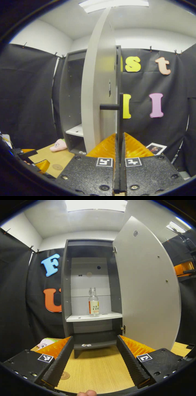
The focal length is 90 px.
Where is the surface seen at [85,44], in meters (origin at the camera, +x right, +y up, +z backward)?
(-0.307, 1.106, -1.308)

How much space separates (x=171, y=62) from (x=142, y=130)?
43.22 inches

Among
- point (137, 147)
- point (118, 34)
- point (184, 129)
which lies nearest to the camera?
point (137, 147)

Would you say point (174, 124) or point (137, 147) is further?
point (174, 124)

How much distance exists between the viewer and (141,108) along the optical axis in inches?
34.50

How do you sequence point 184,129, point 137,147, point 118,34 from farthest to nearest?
point 118,34 > point 184,129 > point 137,147

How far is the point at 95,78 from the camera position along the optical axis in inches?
4.19

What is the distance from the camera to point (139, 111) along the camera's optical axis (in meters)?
0.884

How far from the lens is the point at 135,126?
35.15 inches

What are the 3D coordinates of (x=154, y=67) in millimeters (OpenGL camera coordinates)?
(669, 453, -854)

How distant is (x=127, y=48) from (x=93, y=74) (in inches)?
50.33

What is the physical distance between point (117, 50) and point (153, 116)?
0.816 metres

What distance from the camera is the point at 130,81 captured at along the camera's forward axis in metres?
0.949

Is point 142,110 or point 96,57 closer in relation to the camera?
point 96,57

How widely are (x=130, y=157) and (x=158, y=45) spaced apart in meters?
1.523

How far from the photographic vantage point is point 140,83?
2.995 feet

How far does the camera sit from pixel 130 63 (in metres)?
0.966

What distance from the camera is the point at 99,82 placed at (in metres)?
0.127

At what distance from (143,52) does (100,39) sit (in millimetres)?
1189

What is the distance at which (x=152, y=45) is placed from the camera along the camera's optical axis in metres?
0.894

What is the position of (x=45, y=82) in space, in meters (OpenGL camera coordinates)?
(-0.693, 0.216, -0.971)

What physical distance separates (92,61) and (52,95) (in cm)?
116.7

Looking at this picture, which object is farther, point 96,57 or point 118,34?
point 118,34
